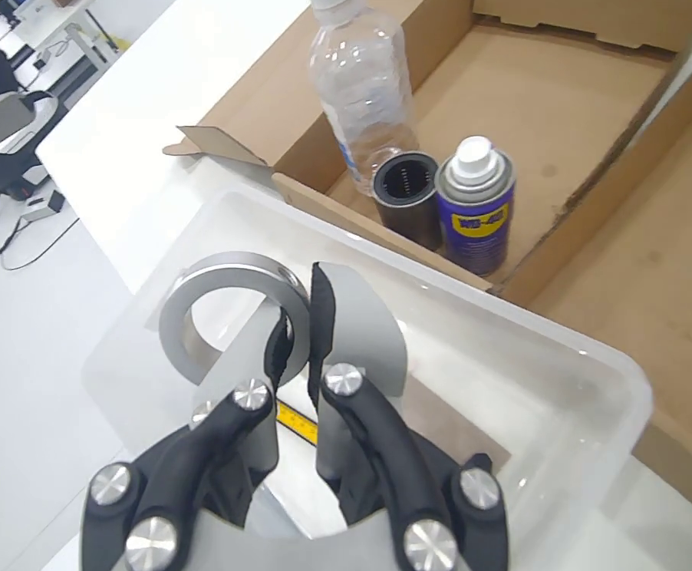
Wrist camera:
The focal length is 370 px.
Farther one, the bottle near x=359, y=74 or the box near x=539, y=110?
box
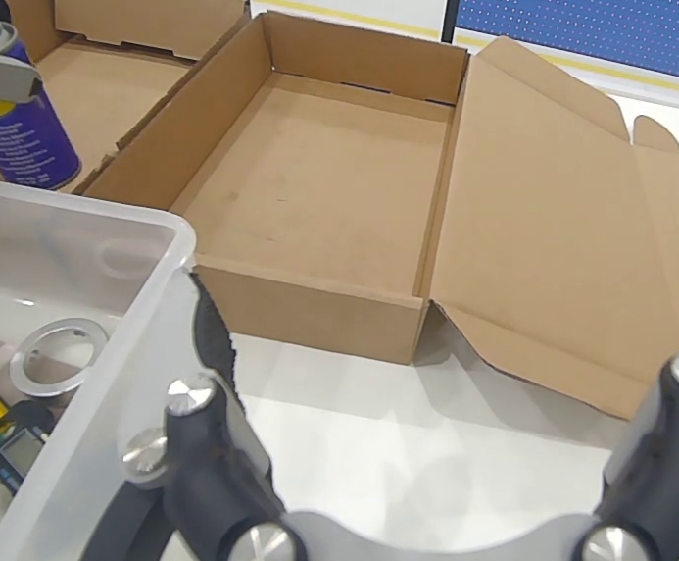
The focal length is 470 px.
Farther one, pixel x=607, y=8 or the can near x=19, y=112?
pixel x=607, y=8
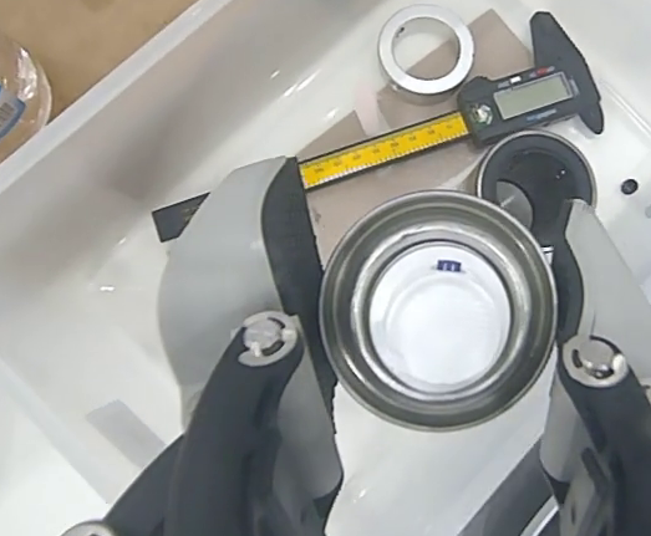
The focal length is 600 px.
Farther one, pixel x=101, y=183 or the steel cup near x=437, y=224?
pixel x=101, y=183
